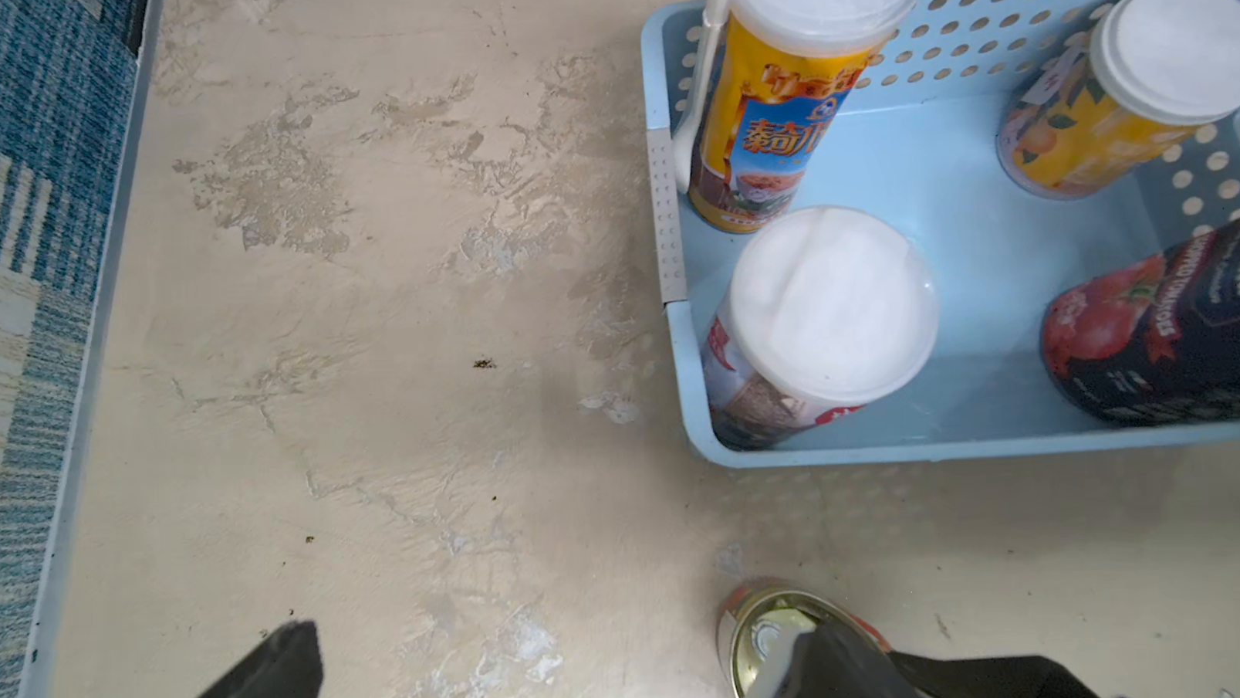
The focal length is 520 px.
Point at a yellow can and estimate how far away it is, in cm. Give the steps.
Location: (1170, 65)
Edge pixels: (1093, 29), (1164, 151)
Span in pixels = √((1164 − 1093)² + (151 − 29)²) = 141 px
Real span ≈ 6.2 cm
Depth = focal length × real span ÷ span in pixels = 520 × 6.2 ÷ 141 = 22.9 cm
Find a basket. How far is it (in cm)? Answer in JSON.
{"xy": [902, 161], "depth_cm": 31.1}
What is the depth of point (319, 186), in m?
0.344
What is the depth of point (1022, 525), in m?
0.263
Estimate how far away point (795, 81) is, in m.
0.196
